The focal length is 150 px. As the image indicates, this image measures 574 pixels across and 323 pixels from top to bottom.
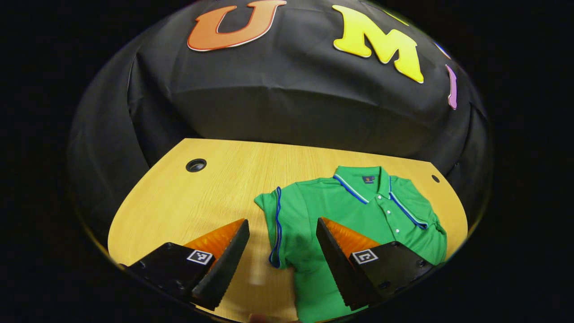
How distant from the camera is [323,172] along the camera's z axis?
308mm

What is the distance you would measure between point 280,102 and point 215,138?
0.756ft

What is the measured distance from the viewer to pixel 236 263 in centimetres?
8.7

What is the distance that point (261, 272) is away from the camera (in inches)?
5.03

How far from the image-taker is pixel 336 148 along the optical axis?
412 mm

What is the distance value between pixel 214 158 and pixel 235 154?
5.3 cm

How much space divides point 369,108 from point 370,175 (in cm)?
20.7

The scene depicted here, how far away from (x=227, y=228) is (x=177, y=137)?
44.5cm

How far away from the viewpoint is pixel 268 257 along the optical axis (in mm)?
148

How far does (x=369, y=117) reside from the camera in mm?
335

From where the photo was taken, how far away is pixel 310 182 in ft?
0.897

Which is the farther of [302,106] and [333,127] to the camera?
[333,127]

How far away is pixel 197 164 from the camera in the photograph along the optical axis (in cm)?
27.8

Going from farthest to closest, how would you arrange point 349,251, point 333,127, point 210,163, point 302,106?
point 333,127, point 302,106, point 210,163, point 349,251

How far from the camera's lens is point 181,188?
0.215m

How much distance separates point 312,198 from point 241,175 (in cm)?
14.2

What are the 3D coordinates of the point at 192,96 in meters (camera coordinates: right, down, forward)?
(-0.262, -0.217, 0.294)

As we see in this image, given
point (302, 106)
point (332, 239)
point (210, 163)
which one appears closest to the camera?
point (332, 239)

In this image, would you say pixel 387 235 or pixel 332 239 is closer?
pixel 332 239

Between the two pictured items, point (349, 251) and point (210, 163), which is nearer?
point (349, 251)

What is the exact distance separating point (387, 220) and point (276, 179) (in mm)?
239

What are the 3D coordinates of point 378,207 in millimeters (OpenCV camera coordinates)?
(186, 97, 233)

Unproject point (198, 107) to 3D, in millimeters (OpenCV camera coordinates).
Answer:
(-245, -182, 320)
